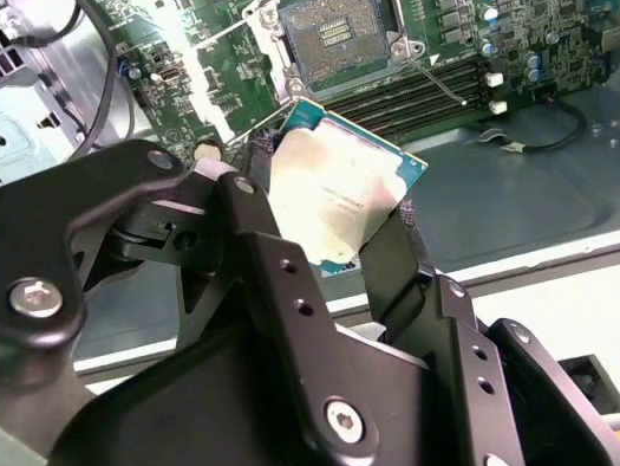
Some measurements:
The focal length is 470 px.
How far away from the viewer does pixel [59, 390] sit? around 6.4 cm
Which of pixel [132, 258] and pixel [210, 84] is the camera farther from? pixel [210, 84]
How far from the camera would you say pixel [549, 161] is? around 27.4 cm
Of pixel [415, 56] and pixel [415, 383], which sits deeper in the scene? pixel [415, 56]
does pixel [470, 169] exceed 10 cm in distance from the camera yes
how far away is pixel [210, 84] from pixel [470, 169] around 18.0 cm
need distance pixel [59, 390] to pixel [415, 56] around 29.3 cm
